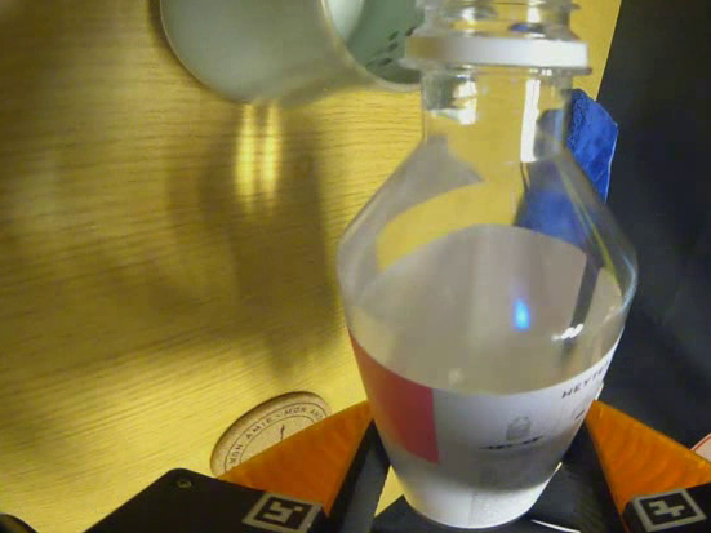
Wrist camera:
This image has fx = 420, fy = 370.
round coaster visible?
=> Yes.
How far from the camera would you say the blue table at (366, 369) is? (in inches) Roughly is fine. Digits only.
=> Blue table not visible.
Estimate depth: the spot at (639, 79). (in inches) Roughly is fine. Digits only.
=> 13
